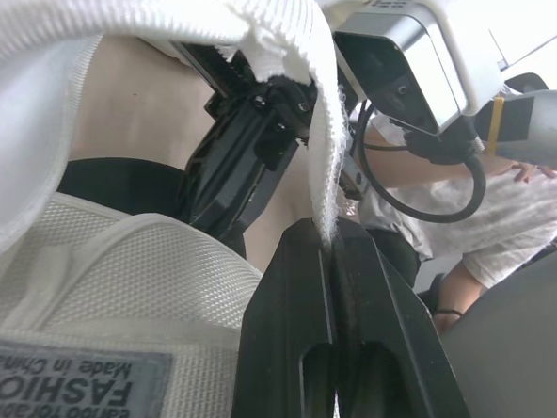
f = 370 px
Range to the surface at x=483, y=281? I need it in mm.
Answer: 923 millimetres.
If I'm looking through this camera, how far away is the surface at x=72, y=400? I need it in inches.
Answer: 2.5 inches.
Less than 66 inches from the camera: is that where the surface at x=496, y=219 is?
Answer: Yes.
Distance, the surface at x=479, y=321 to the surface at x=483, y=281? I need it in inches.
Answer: 28.5 inches.
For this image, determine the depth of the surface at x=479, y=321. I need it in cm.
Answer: 29.9 centimetres.
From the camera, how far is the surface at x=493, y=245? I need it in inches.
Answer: 35.2 inches.
